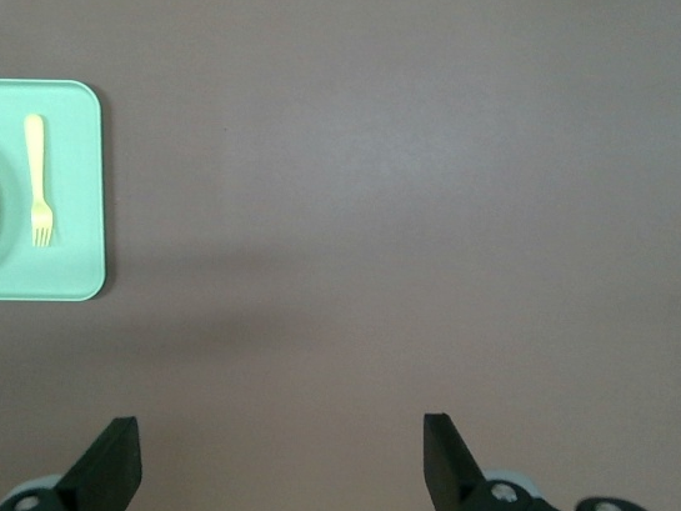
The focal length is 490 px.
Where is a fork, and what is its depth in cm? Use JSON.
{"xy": [34, 126], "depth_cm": 57.6}
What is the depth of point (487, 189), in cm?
60.1
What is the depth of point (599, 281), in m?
0.616
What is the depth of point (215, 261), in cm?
60.4
